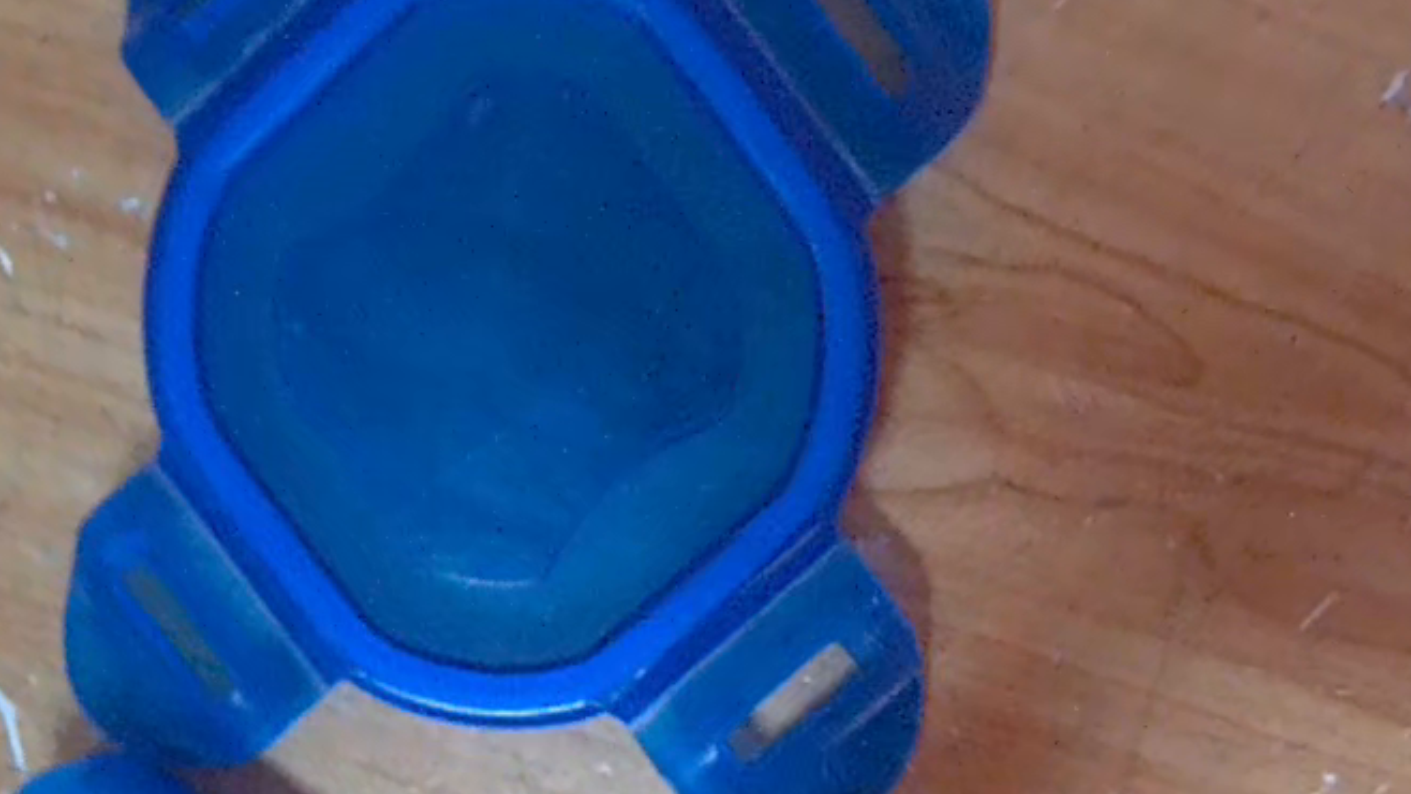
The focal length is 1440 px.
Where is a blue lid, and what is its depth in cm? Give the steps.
Location: (511, 280)
Endpoints: (148, 285), (873, 361)
Size in the image = sqrt((873 - 148)^2 + (361 - 285)^2) = 729 px
True size ≈ 8.6 cm
Depth = focal length * true size / size in the image = 1440 * 8.6 / 729 = 17.0 cm
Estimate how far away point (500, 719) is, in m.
0.173
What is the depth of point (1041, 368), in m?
0.170
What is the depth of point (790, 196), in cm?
16.4
